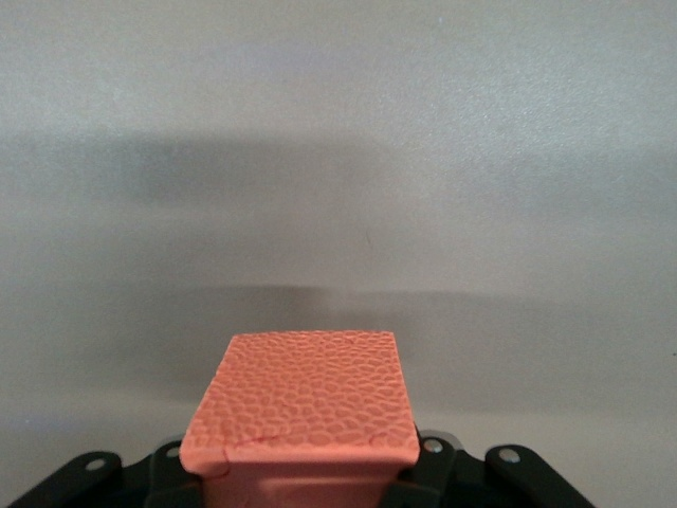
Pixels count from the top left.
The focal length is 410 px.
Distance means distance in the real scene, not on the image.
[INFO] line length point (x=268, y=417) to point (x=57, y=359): 199 millimetres.
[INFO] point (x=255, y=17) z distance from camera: 187 millimetres.
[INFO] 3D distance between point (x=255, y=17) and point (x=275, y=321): 151 millimetres.
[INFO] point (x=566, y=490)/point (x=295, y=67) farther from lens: Point (x=295, y=67).
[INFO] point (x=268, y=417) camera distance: 103 millimetres.
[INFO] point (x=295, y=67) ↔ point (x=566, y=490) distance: 188 millimetres.
